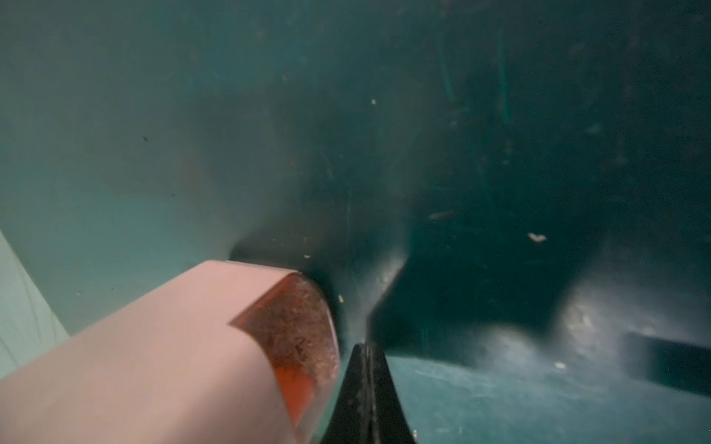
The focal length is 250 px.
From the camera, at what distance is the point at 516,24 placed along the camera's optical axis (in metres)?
0.051

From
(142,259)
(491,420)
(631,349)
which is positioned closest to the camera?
(631,349)

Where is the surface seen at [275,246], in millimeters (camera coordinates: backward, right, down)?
(-103, -34, 10)

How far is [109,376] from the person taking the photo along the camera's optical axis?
0.206 feet

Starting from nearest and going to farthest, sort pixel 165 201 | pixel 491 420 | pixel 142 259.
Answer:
pixel 491 420 → pixel 165 201 → pixel 142 259

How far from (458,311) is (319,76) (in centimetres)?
7.8

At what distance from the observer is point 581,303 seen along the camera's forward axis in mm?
62

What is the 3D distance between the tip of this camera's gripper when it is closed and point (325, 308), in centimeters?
2.3

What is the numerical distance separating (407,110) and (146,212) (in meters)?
0.149

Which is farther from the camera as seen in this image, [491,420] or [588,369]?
[491,420]

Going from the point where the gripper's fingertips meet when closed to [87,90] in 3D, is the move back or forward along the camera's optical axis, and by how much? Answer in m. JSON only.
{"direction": "forward", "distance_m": 0.025}

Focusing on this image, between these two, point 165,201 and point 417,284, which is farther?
point 165,201

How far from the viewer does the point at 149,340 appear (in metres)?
0.073

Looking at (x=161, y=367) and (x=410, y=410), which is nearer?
(x=161, y=367)

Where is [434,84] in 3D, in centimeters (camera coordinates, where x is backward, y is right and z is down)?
(-6.0, 1.9, -3.1)

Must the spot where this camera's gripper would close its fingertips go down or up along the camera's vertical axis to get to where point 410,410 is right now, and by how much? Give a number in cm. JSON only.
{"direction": "down", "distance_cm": 2.3}

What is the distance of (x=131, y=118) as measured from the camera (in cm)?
11.4

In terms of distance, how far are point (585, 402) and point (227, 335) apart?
104mm

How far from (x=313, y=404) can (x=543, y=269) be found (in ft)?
0.269

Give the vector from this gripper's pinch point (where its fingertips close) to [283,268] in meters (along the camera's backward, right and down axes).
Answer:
(-0.009, -0.031, -0.032)

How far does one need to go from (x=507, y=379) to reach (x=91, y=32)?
0.203m

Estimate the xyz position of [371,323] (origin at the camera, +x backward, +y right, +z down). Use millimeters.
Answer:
(-94, 5, 36)

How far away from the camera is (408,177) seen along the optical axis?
7.0cm

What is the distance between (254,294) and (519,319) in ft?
0.272

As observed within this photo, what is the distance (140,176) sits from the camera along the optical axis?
0.127 m

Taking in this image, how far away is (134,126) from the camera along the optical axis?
0.376 feet

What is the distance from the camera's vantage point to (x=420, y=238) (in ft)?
0.245
